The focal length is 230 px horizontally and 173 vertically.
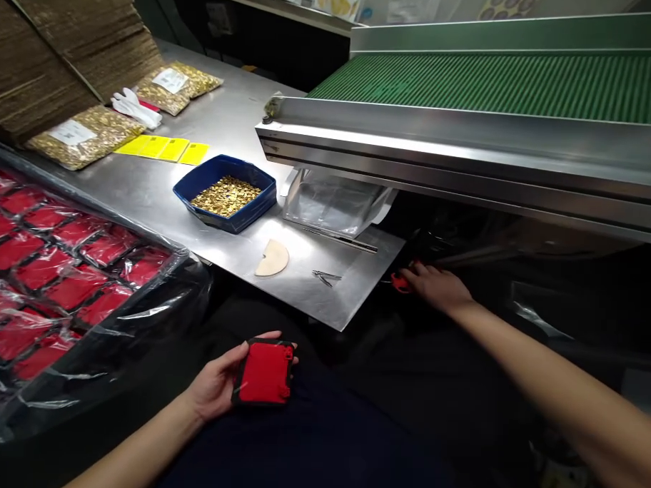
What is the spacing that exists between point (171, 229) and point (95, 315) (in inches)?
9.31

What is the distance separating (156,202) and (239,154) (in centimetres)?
25.1

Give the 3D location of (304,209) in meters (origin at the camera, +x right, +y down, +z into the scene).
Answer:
(-0.049, -0.101, 0.492)

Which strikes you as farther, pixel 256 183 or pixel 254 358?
pixel 256 183

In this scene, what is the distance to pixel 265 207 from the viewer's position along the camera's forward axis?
0.469 m

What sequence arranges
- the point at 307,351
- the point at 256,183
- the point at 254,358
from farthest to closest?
the point at 256,183 > the point at 307,351 > the point at 254,358

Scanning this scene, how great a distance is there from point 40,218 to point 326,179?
23.43 inches

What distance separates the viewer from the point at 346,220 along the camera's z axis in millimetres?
498

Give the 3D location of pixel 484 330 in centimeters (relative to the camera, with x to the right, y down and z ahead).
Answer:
(23.3, 17.1, 38.9)

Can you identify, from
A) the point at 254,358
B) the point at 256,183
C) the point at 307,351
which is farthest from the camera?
the point at 256,183

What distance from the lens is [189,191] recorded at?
42.5 cm

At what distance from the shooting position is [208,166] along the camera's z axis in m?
0.428

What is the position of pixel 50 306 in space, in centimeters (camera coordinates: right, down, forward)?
(-47.6, 14.5, 31.3)

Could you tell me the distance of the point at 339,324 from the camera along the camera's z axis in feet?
1.390

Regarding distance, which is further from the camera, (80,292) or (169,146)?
(169,146)

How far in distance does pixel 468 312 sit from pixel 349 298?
0.196m

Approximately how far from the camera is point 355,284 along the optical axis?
0.456 meters

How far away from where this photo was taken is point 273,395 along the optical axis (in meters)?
0.294

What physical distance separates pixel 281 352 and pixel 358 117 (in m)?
0.470

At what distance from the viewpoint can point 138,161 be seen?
0.476 meters

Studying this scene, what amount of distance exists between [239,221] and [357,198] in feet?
0.892

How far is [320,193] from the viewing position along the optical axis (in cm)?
51.5
